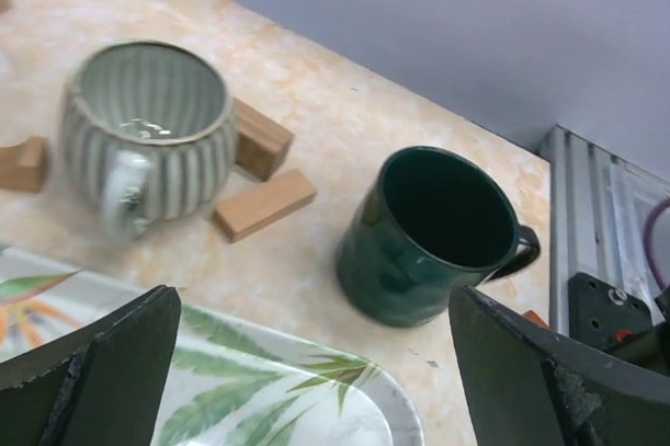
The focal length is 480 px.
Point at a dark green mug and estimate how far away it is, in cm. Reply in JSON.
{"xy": [435, 236], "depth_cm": 32.1}
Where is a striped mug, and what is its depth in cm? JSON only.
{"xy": [148, 126], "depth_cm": 32.8}
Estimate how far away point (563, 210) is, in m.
0.44
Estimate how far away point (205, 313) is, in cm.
25.6
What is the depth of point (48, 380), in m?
0.08
